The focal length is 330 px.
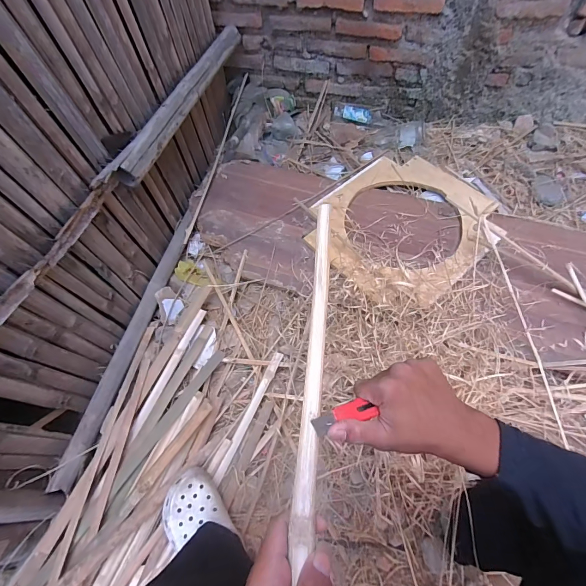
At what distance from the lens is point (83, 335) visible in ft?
2.462

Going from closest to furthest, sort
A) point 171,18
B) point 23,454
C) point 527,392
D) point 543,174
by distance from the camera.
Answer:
point 23,454 < point 527,392 < point 171,18 < point 543,174

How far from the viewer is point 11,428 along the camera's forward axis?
608mm

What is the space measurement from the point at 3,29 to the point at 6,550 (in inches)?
33.67

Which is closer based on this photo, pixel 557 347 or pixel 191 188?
pixel 557 347

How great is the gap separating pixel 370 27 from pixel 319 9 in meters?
0.170

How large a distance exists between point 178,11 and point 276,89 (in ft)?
1.381

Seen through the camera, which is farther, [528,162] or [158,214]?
[528,162]

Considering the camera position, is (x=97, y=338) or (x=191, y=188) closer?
(x=97, y=338)

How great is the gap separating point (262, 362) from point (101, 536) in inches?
17.25

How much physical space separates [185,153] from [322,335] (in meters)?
0.909

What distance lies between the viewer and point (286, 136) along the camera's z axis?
119.8cm

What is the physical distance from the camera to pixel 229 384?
809 millimetres

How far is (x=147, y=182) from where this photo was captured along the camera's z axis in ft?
2.867

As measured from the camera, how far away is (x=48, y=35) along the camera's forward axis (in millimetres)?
583

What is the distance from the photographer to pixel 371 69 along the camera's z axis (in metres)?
1.124

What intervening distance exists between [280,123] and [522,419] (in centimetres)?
114.3

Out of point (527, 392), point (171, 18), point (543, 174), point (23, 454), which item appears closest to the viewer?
point (23, 454)

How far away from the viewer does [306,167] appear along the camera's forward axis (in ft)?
3.726

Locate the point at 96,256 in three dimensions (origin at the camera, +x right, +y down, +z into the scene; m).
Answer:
(-0.434, -0.080, 0.746)

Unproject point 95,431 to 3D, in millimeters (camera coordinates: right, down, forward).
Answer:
(-425, 300, 725)

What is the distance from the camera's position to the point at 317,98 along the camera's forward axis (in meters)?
1.235

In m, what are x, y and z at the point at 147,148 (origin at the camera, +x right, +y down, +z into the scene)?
(-0.337, -0.336, 0.779)
